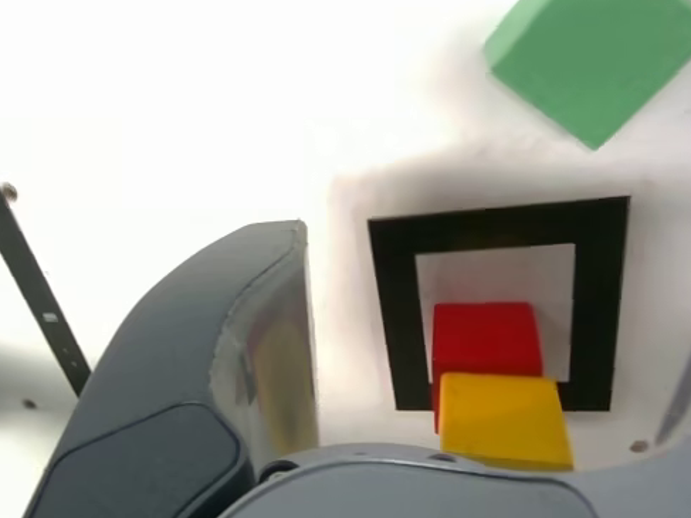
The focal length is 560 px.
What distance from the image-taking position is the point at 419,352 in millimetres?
261

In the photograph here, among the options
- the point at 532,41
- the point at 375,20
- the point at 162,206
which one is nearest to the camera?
the point at 532,41

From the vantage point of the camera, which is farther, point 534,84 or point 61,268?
point 61,268

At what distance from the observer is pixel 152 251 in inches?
10.06

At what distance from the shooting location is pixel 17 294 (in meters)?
0.283

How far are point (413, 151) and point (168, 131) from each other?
10.0cm

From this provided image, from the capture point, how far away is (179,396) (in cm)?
7.4

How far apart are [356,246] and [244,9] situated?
0.333 ft

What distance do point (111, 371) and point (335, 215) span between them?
160 millimetres

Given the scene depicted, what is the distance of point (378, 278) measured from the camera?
0.801ft

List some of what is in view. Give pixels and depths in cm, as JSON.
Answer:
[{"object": "green cube", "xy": [598, 37], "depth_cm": 15.1}, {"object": "red cube", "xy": [487, 342], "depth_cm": 22.0}, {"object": "yellow cube", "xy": [504, 422], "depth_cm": 19.0}]

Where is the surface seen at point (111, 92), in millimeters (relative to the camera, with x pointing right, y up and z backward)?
(-95, 68, -220)

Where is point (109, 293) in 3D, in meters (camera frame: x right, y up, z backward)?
(-0.120, -0.017, -0.272)

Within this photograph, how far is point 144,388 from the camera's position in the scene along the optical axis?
75 millimetres

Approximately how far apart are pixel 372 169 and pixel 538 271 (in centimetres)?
8.0

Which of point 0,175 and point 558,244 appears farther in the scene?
point 0,175

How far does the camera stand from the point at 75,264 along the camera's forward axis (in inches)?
10.50

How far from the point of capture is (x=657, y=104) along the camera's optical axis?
0.640 ft
